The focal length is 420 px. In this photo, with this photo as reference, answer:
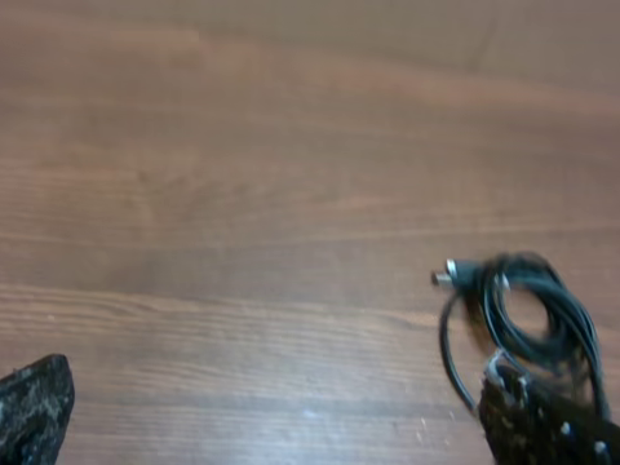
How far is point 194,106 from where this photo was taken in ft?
1.440

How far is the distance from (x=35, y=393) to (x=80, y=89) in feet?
1.412

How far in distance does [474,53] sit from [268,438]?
544 millimetres

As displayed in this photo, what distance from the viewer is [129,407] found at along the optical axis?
0.263 meters

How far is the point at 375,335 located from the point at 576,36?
0.506 meters

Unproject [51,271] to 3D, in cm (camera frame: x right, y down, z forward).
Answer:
(-19.5, 3.0, 30.2)

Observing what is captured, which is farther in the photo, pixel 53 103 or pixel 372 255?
pixel 53 103

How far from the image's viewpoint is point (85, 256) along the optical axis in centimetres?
31.6

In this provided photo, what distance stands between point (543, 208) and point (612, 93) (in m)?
0.314

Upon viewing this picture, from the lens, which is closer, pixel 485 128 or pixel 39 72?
pixel 39 72

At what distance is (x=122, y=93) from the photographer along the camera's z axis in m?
0.429

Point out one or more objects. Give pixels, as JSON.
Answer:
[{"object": "cables", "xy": [527, 317]}]

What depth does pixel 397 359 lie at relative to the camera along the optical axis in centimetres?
32.1

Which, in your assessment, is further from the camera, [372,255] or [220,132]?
[220,132]

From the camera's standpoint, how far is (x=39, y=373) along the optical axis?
0.260 feet

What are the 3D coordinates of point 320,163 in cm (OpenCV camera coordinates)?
(1.0, -7.0, 42.7)

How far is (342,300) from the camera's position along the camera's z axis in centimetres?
34.1

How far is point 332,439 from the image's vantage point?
0.279 meters
